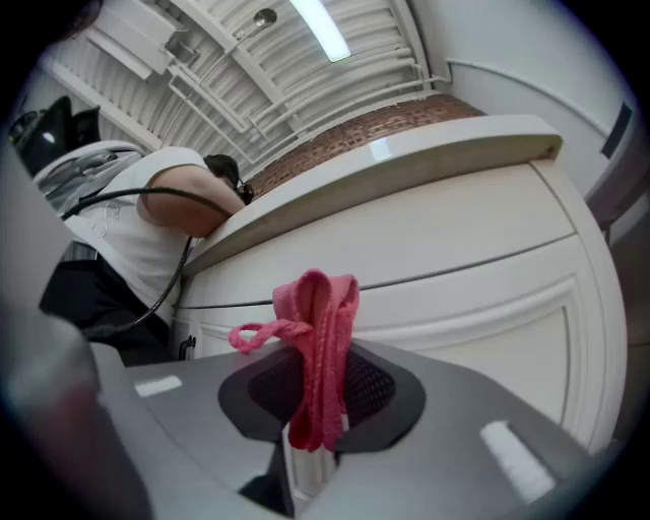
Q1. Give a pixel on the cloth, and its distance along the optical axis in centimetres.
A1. (316, 350), 8.3 centimeters

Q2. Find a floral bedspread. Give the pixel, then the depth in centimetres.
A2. No floral bedspread in view.

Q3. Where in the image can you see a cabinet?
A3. (457, 264)

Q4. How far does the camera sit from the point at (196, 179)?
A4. 18.4 centimeters.

